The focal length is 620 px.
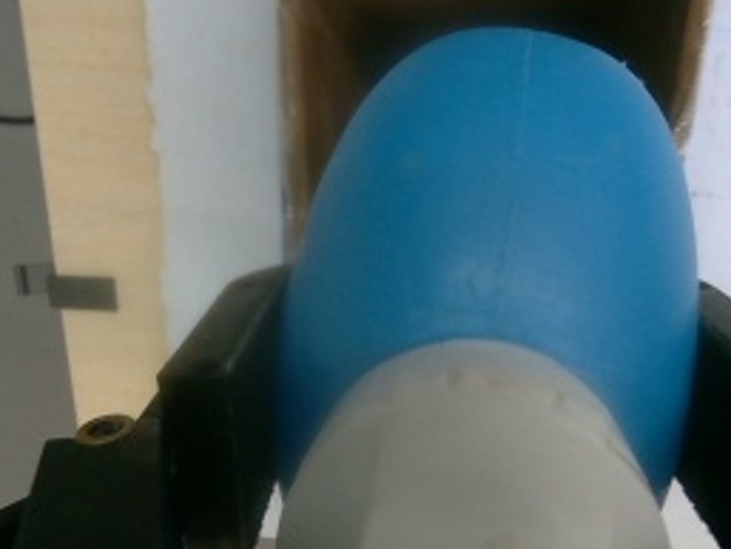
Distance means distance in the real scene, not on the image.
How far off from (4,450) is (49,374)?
0.728ft

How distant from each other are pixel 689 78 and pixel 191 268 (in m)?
0.287

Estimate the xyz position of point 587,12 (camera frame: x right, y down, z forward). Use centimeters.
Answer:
(6.8, -8.0, 18.7)

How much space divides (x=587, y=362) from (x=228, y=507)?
0.047 metres

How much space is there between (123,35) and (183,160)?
3.01 inches

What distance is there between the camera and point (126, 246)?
0.383 m

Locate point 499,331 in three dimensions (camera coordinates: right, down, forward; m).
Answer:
(0.015, 0.007, 0.070)

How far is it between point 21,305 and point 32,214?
0.181m

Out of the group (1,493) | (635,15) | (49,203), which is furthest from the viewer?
(1,493)

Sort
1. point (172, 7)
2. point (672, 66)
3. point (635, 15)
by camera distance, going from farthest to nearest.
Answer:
point (172, 7) > point (635, 15) > point (672, 66)

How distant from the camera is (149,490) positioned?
0.061 meters

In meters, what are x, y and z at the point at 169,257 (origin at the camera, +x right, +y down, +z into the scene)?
(-0.113, -0.010, 0.366)

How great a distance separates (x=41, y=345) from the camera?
121.2 cm

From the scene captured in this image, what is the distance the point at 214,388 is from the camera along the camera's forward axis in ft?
0.236

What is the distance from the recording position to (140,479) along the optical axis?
0.063 m

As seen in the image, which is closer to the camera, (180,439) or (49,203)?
(180,439)

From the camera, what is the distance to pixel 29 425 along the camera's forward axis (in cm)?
126.6

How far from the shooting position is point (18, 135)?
1.110 metres

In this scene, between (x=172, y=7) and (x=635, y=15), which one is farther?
(x=172, y=7)

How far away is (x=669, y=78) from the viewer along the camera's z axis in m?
0.145

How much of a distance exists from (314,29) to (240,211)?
19.1cm

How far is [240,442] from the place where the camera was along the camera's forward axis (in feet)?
0.247

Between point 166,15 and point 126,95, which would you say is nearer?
point 166,15
